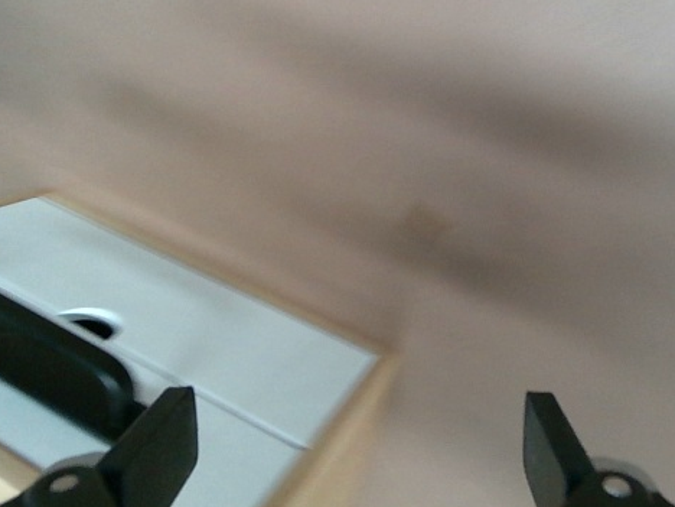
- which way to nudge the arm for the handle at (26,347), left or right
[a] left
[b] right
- [a]
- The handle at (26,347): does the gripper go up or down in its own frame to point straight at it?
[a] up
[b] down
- [b]
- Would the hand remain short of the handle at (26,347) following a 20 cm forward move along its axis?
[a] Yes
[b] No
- [b]
